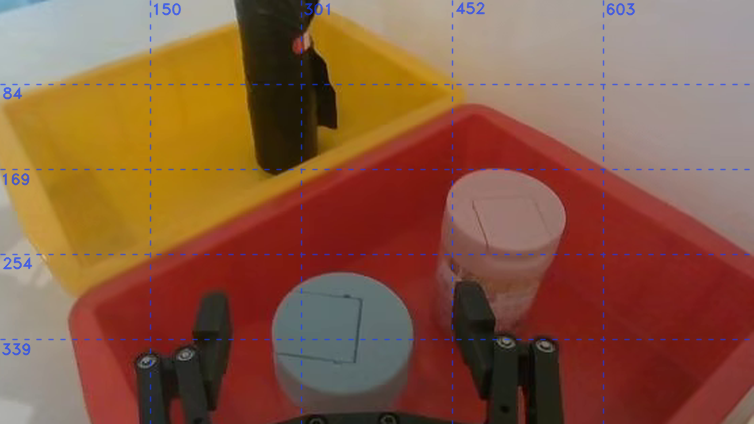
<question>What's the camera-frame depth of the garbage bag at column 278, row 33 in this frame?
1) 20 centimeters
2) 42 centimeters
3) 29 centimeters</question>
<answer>3) 29 centimeters</answer>
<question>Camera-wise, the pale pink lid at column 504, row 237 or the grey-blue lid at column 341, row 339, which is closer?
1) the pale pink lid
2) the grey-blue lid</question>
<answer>2) the grey-blue lid</answer>
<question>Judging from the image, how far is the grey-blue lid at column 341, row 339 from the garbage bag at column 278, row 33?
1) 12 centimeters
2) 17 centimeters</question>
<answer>2) 17 centimeters</answer>
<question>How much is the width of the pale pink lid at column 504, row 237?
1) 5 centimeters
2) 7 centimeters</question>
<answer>1) 5 centimeters</answer>
